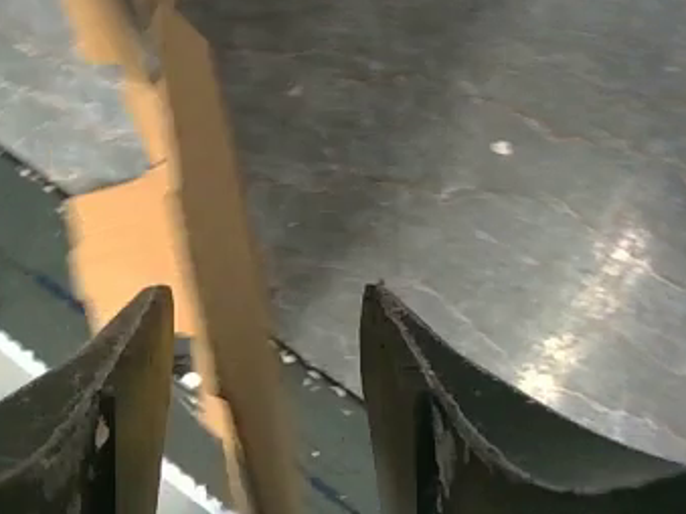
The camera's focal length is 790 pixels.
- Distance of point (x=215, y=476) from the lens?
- 18.3 inches
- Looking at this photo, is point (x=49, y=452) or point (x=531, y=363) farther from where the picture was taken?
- point (x=531, y=363)
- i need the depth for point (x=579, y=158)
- 13.1 inches
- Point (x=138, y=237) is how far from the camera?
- 16.4 inches
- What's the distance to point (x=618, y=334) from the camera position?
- 13.9 inches
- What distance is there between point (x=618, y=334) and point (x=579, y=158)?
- 3.1 inches
